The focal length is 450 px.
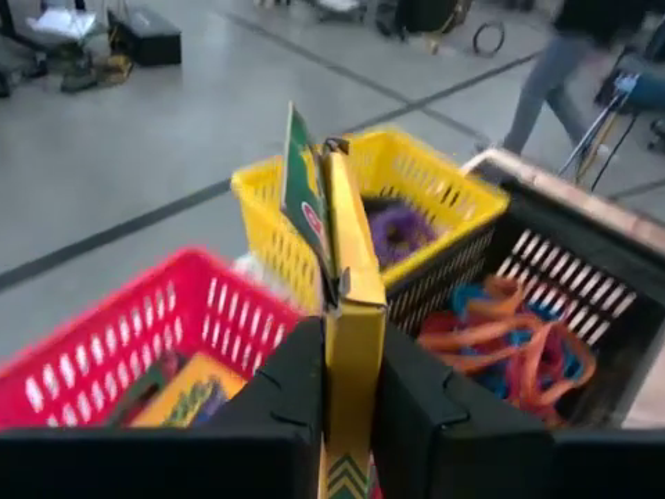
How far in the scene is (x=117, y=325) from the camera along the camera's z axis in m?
0.205

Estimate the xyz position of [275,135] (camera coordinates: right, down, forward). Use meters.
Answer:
(-0.332, -0.650, 2.539)

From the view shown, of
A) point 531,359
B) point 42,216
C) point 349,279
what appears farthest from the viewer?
point 42,216

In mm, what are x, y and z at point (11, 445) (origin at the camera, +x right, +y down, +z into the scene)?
(-25, 15, 33)

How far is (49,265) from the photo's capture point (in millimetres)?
1537

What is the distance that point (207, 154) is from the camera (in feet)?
7.440

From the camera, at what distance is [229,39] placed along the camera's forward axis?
357.7cm

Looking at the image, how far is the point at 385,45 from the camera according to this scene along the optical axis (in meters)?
4.132

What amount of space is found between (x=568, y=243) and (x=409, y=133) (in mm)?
2649

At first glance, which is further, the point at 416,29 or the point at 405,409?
the point at 416,29

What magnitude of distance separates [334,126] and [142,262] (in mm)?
1538

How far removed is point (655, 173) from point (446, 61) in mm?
1882

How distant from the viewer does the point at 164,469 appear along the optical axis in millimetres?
34

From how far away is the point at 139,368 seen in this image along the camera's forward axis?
22.3 cm

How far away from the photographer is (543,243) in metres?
0.325

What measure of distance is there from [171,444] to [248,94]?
10.029 ft

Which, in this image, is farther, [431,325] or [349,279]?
[431,325]

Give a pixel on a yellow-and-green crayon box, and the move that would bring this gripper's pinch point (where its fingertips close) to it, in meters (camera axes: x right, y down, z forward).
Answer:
(337, 237), offset (-0.002, -0.023, -0.017)
